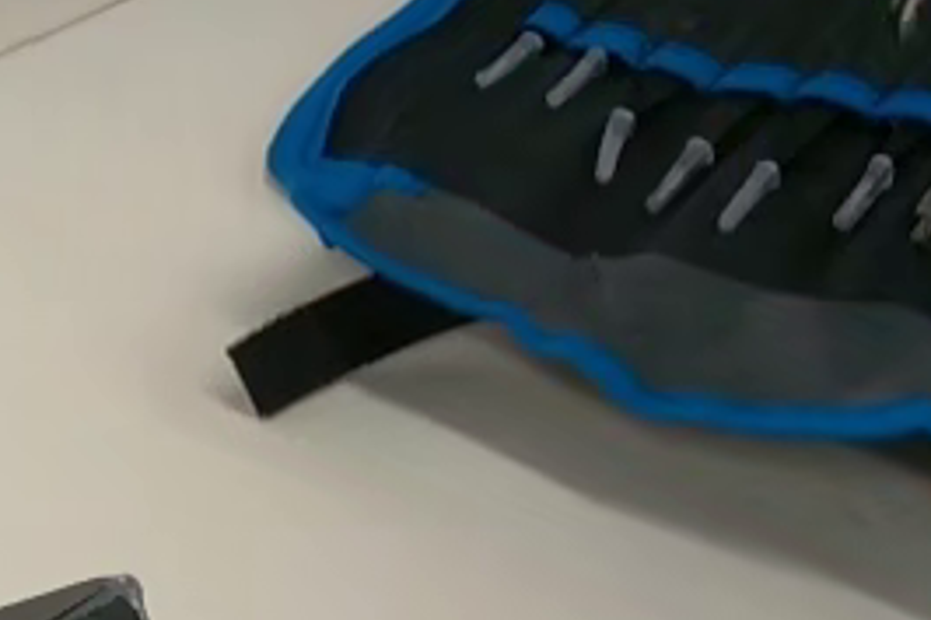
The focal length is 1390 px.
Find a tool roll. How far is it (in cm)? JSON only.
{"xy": [656, 145], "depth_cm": 27.2}
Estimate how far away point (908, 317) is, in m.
0.226
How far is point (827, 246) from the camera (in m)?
0.248
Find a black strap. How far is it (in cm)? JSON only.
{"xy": [365, 320], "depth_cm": 24.0}
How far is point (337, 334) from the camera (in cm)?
23.8
